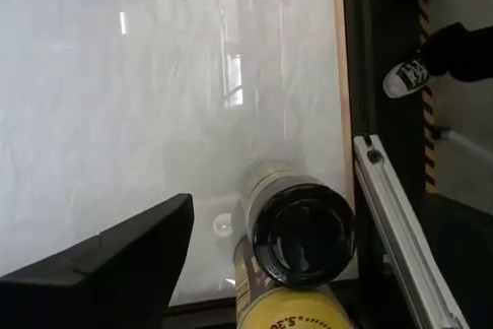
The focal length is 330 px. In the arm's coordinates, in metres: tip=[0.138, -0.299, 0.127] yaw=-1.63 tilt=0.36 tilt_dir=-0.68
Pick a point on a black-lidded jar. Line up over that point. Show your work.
Black-lidded jar: pixel (299, 216)
Where the gripper would land: (290, 193)
Gap right in the image ≈ 0.003 m
Gap up in the image ≈ -0.010 m
Image right, in the arm's axes = (cos(yaw), sin(yaw)) = (cos(-1.63), sin(-1.63)) = (-0.059, -0.998)
Image up, in the arm's axes = (-sin(yaw), cos(yaw)) = (0.998, -0.059)
Move = gap right · image right + gap up · image up = 0.003 · (-0.059, -0.998) + (-0.010) · (0.998, -0.059) = (-0.010, -0.002) m
Goal = tip + move = (0.138, -0.299) + (-0.010, -0.002) = (0.128, -0.301) m
Distance to move = √((-0.010)² + (-0.002)²) = 0.010 m
Lined up before the move (within 0.02 m)? 0.010 < 0.02, so yes
